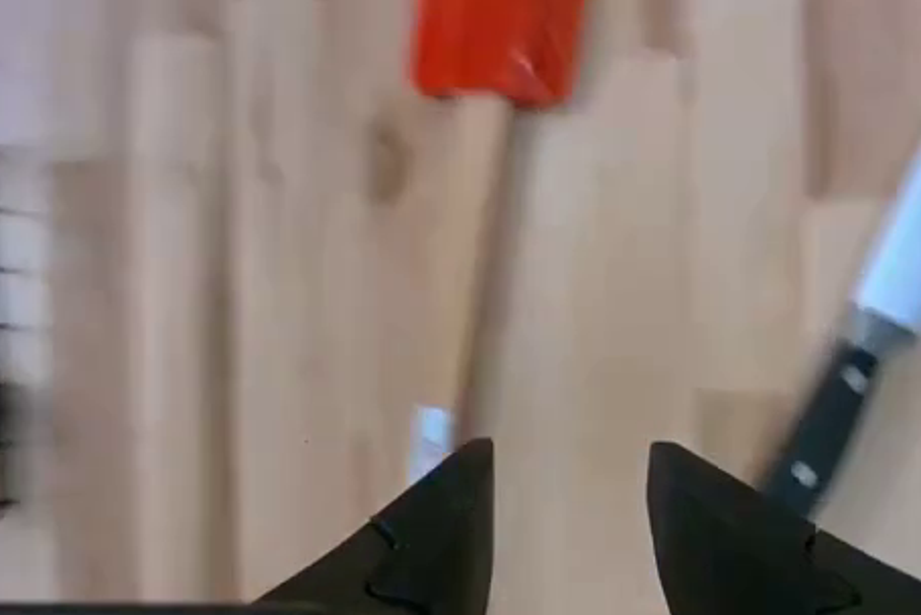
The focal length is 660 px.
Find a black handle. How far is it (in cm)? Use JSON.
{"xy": [798, 477], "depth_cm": 22.6}
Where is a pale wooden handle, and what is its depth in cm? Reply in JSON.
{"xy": [185, 557], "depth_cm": 27.3}
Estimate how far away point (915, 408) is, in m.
0.235
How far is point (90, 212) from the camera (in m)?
0.277
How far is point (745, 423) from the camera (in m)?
0.243
